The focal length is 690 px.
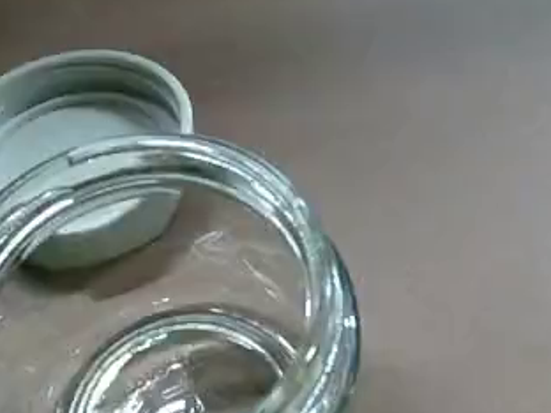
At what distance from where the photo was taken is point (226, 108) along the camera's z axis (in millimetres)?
252

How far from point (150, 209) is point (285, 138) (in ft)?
0.202

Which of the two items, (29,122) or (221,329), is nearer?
(221,329)

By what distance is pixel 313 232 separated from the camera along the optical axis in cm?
12.8

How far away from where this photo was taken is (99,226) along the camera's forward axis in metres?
0.192

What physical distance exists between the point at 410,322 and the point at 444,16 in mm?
138

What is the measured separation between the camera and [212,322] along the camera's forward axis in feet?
0.636

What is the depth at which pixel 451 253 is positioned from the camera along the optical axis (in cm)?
20.7

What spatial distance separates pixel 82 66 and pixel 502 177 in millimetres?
146

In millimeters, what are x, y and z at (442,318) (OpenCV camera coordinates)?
(46, 31, 194)

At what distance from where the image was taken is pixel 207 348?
18.8cm

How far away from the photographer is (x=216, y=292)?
20.0cm

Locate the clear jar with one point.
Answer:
(147, 318)

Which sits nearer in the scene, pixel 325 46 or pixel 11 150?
pixel 11 150

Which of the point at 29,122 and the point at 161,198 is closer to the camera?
the point at 161,198

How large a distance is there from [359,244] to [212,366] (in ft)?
0.195

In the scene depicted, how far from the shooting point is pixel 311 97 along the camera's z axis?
0.252 meters

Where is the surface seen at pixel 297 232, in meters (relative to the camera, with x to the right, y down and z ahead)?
(0.004, 0.005, 0.129)
